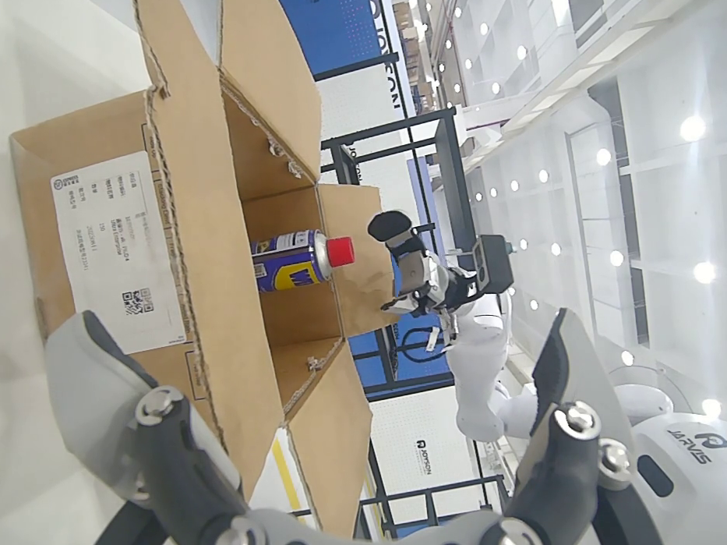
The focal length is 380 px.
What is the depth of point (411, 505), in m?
3.75
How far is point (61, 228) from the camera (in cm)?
24.6
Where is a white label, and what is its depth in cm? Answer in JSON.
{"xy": [114, 238], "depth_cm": 24.2}
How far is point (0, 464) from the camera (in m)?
0.20
